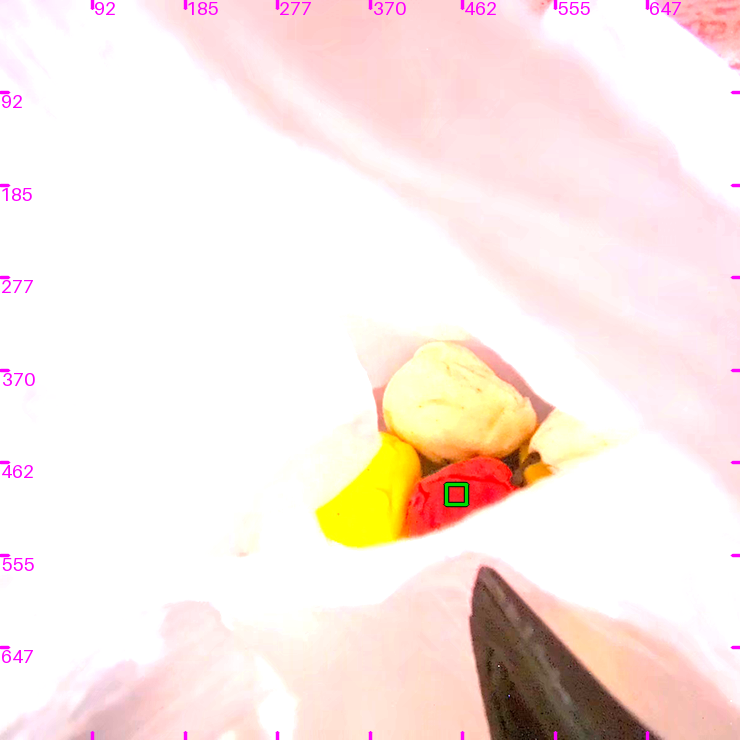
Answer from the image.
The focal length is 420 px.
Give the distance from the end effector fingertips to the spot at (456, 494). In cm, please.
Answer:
13.6
